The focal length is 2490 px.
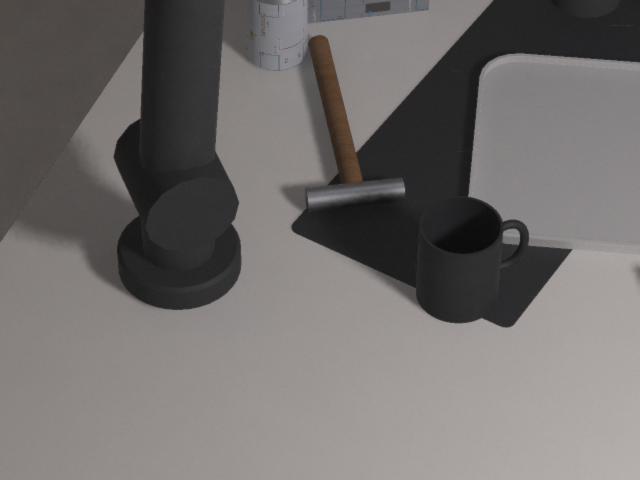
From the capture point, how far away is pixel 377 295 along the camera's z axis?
271.8 centimetres

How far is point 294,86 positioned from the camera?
2.955m

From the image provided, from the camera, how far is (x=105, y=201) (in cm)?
281.7

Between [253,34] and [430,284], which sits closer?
[430,284]

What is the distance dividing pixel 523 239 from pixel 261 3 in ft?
1.469

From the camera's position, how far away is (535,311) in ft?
8.869

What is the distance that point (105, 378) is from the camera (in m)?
2.632

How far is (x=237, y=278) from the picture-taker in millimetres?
2726

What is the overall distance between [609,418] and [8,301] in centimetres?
66.0

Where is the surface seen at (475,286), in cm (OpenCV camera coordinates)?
(16.5, 4.9, 265.1)

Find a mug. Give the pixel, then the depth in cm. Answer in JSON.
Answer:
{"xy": [462, 258], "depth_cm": 261.7}

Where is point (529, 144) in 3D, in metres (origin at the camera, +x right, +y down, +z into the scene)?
(0.242, -0.110, 2.882)

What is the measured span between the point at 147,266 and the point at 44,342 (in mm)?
138

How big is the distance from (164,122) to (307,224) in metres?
0.304

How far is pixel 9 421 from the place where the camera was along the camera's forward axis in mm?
2589

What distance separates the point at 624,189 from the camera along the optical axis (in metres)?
2.831

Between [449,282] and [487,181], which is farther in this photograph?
[487,181]

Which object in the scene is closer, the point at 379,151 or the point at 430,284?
the point at 430,284
